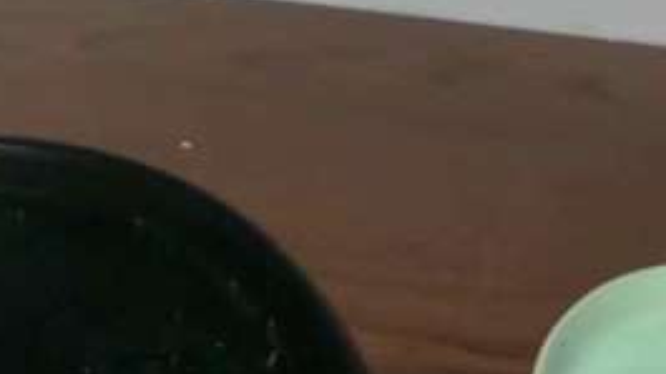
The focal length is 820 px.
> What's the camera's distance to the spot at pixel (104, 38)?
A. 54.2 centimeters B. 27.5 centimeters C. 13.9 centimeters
A
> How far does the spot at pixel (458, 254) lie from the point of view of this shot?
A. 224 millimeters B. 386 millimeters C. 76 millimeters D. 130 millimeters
B
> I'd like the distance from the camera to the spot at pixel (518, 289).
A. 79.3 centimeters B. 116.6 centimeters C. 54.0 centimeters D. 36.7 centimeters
D
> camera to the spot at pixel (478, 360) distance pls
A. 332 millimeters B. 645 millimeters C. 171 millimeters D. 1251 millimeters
A
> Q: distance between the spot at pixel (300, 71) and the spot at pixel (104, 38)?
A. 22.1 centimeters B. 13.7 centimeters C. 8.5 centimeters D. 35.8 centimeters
B
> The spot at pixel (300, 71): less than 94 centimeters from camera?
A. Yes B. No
A
